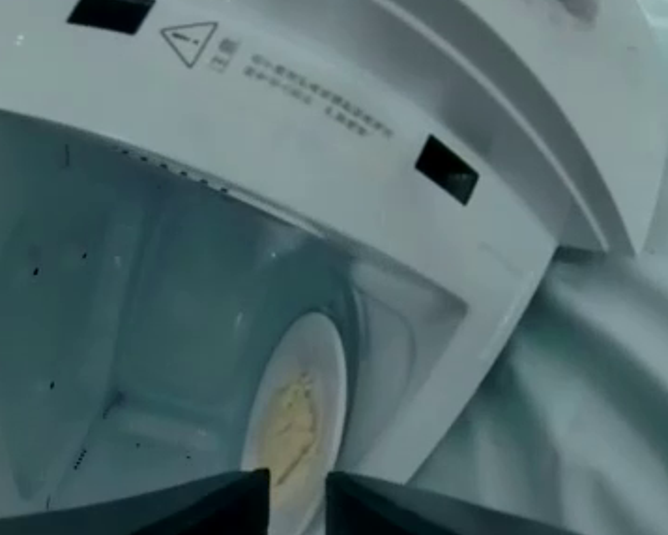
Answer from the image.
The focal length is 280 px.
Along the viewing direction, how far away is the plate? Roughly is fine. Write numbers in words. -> fifteen centimetres
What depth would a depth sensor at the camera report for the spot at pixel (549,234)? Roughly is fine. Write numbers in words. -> ten centimetres
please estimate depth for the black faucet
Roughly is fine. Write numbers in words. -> no black faucet in this image
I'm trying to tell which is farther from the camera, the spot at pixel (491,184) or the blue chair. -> can't see any blue chair
